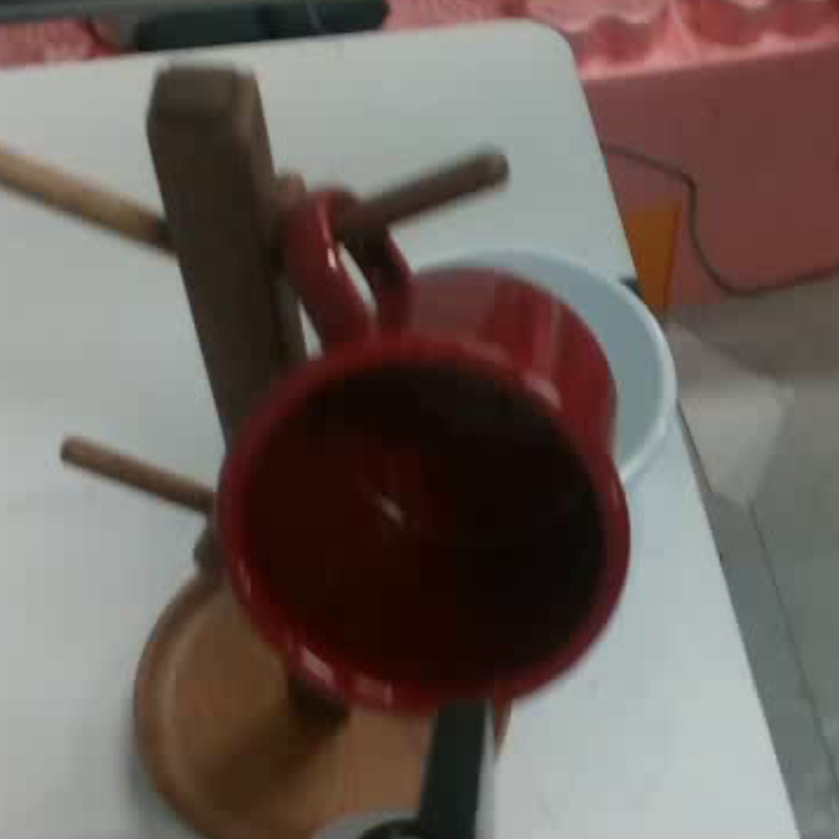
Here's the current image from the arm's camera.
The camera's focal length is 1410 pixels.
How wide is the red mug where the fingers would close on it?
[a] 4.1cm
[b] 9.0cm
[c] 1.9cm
b
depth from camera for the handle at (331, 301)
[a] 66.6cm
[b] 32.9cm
b
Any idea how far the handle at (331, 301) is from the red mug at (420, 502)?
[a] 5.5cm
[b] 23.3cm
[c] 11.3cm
c
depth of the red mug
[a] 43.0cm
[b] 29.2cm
a
